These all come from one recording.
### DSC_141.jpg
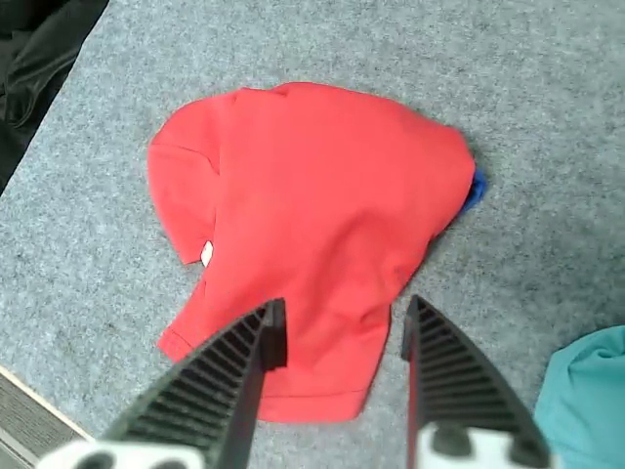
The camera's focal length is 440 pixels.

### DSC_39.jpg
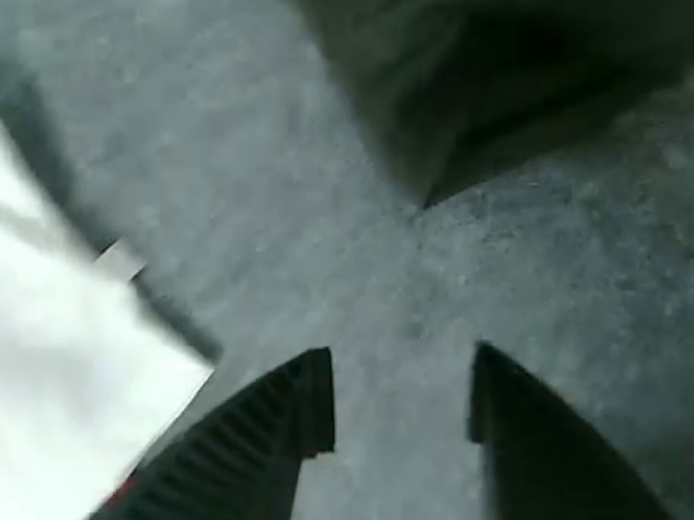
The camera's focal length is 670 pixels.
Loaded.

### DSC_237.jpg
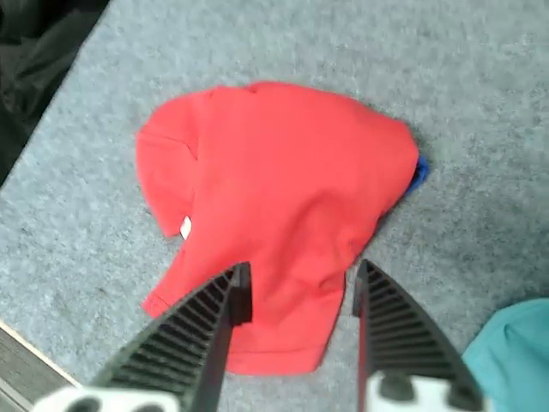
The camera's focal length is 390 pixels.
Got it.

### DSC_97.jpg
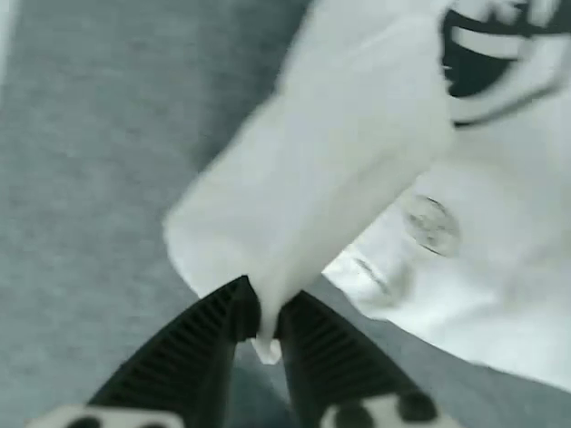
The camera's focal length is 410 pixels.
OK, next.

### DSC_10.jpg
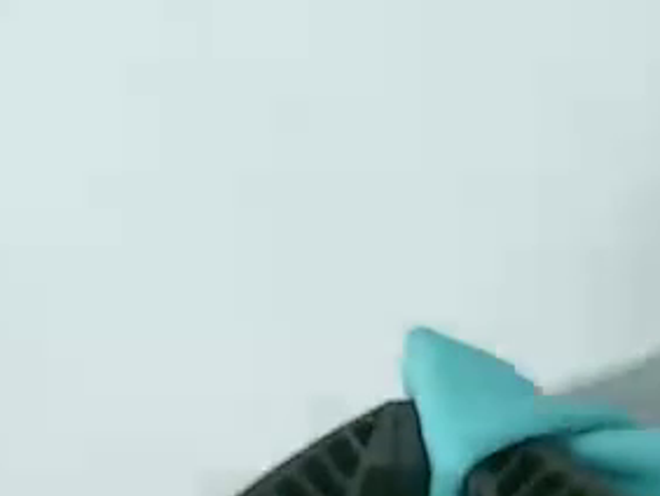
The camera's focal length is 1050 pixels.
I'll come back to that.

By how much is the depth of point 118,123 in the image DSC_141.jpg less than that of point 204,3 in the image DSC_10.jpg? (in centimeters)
14.0 centimeters.
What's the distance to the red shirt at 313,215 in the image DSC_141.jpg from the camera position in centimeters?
26.1 centimeters.
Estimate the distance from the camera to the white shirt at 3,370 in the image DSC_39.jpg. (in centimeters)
22.2 centimeters.
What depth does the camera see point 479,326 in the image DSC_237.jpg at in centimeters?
27.5 centimeters.
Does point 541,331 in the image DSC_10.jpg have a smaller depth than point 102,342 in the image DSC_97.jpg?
No.
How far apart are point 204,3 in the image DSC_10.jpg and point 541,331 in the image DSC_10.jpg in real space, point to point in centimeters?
26.1 centimeters.
